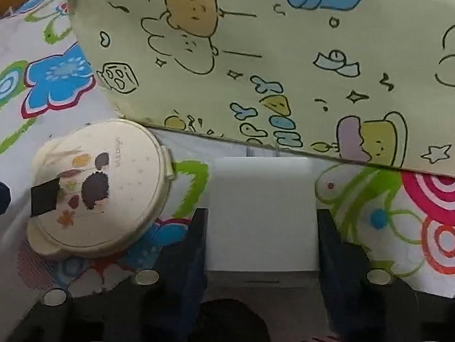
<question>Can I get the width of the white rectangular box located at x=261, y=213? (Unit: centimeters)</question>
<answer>3.7 cm</answer>
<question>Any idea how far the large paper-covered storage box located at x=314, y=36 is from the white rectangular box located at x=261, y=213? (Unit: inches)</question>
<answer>2.4 in</answer>
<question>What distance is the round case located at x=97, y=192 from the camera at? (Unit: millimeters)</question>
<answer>126 mm</answer>
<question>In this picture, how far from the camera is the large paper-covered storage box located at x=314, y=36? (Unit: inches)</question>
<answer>3.6 in</answer>
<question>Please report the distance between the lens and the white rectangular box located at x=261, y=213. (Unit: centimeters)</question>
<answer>10.5 cm</answer>
